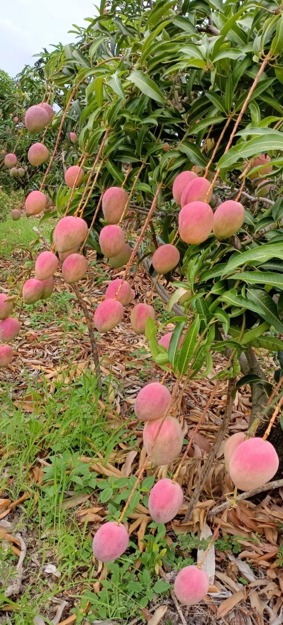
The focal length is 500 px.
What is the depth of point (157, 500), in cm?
111.1
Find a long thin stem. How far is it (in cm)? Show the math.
Position in the image: (240, 117)
Endpoints: (205, 201), (269, 52)
Size in the image = sqrt((269 - 205)^2 + (201 - 52)^2) = 162 px
Physical size: about 33.2 cm
Depth = focal length * physical size / size in the image = 500 * 33.2 / 162 = 102.5 cm
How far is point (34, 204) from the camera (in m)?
1.523
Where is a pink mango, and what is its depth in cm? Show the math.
Position in the image: (253, 464)
Endpoints: (236, 487), (269, 442)
Size in the image = sqrt((269 - 236)^2 + (487 - 442)^2) = 56 px
Physical size: about 10.9 cm
Depth = focal length * physical size / size in the image = 500 * 10.9 / 56 = 97.3 cm
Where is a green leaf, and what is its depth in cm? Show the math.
Position in the image: (188, 346)
Endpoints: (180, 375), (198, 300)
Size in the image = sqrt((198 - 180)^2 + (375 - 300)^2) = 77 px
Physical size: about 16.2 cm
Depth = focal length * physical size / size in the image = 500 * 16.2 / 77 = 105.2 cm
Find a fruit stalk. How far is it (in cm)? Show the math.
Position in the image: (148, 453)
Endpoints: (118, 524), (178, 380)
Size in the image = sqrt((178 - 118)^2 + (524 - 380)^2) = 156 px
Physical size: about 31.4 cm
Depth = focal length * physical size / size in the image = 500 * 31.4 / 156 = 100.6 cm
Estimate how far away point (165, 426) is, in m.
1.085
